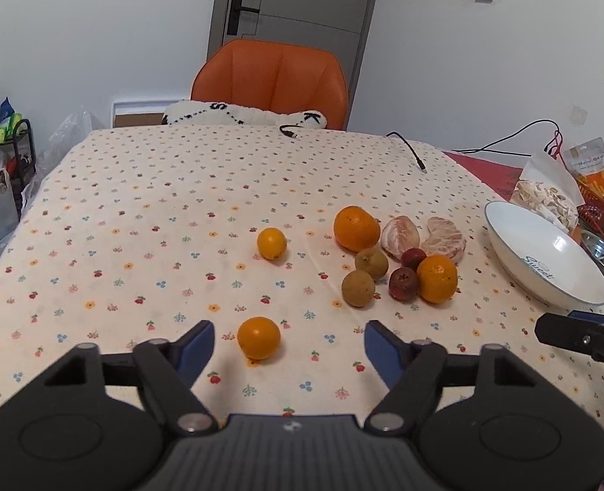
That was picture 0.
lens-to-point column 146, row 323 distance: 19cm.
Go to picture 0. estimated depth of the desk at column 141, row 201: 30cm.
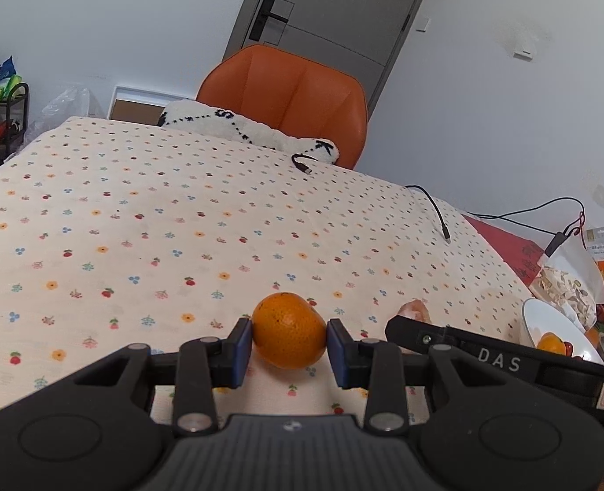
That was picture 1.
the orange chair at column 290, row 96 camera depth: 87cm.
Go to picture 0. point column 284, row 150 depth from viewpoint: 48cm.
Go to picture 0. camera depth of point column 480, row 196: 50cm.
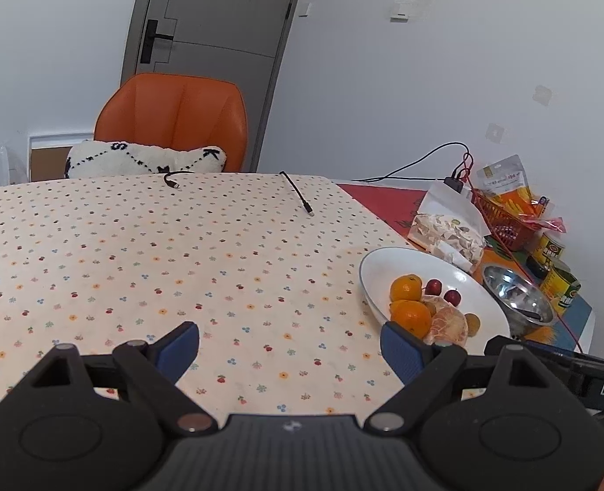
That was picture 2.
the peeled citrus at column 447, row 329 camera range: 32cm.
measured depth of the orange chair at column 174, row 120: 91cm.
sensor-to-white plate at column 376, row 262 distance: 40cm.
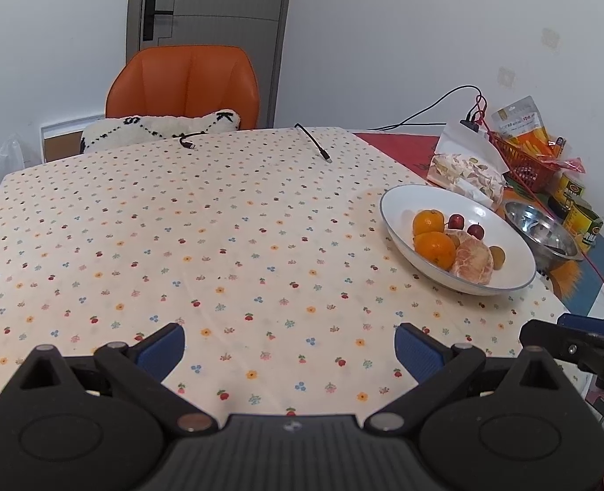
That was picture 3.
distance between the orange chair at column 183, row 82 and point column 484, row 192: 88cm.
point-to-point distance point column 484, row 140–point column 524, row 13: 61cm.
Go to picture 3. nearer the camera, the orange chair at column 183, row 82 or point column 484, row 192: Point column 484, row 192.
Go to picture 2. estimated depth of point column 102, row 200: 42cm.
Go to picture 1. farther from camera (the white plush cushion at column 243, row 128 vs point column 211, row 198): The white plush cushion at column 243, row 128.
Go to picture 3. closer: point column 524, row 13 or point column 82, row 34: Point column 524, row 13.
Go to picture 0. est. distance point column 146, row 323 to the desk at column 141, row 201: 16cm.
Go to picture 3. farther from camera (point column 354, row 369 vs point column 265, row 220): Point column 265, row 220.
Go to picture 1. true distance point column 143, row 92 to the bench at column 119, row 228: 149cm.
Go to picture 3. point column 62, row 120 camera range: 125cm.
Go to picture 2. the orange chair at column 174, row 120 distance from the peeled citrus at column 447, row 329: 94cm.
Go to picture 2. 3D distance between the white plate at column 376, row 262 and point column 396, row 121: 91cm.
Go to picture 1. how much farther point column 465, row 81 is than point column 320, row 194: 73cm.
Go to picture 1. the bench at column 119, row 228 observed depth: 22cm.
